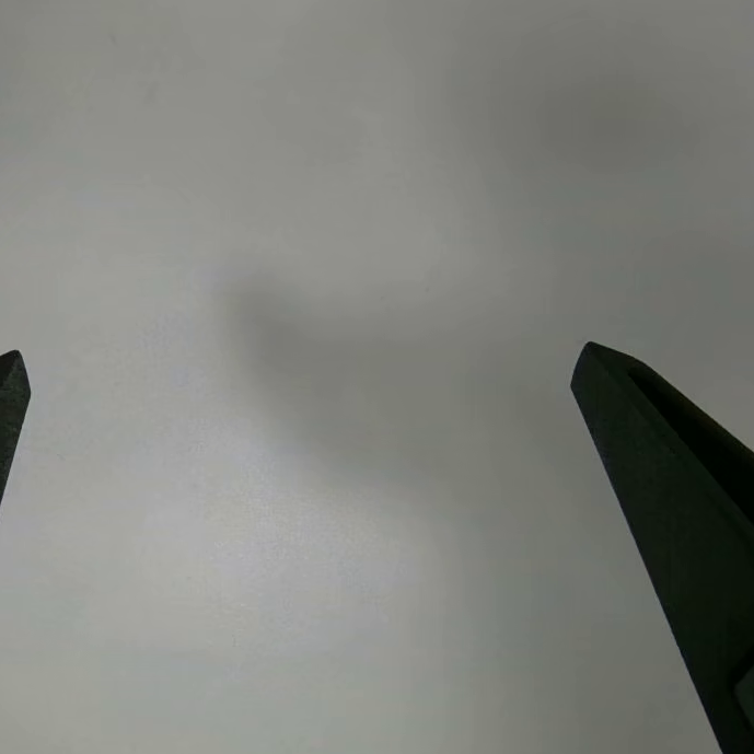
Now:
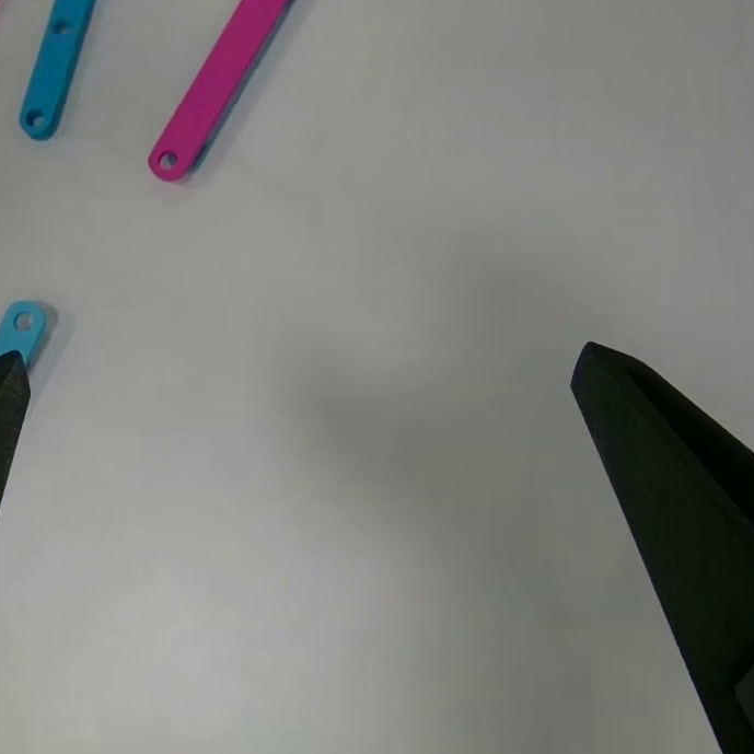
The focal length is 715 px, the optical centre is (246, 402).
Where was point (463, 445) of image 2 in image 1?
[551, 172]
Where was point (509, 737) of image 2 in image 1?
[615, 591]
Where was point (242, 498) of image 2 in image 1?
[222, 274]
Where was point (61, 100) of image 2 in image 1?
out of view
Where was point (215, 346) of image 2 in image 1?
[172, 53]
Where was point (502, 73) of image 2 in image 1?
out of view
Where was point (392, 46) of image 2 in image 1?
out of view
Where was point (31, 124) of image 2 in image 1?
out of view
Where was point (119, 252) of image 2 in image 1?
out of view
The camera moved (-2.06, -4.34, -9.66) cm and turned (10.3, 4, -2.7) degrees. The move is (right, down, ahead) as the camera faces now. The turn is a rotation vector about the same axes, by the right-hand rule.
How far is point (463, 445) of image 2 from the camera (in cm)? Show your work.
Match in image 1: (551, 172)
Lens distortion: small
With the camera's turn undone = (551, 172) rotated by (-10.3, -4, 2.7) degrees = (490, 324)
Shift in y = 324 - 445 = -121 px
Pixels from centre = 324 - 402 = -78 px
Depth = (focal length · move down - pixels from centre · move ahead) / shift = (715 · (-4.34) - (-78) · (-9.66)) / (-121) = (-3103.1 - 753.48) / (-121) = -3856.58 / (-121) = 31.9 cm
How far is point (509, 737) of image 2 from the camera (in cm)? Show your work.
Match in image 1: (615, 591)
Lens distortion: small
With the camera's turn undone = (615, 591) rotated by (-10.3, -4, 2.7) degrees = (564, 745)
Shift in x = 564 - 509 = 55 px
Pixels from centre = 564 - 246 = 318 px
Depth = (focal length · move right - pixels from centre · move ahead) / shift = (715 · (-2.06) - 318 · (-9.66)) / 55 = (-1472.9 - (-3071.88)) / 55 = 1598.98 / 55 = 29.1 cm
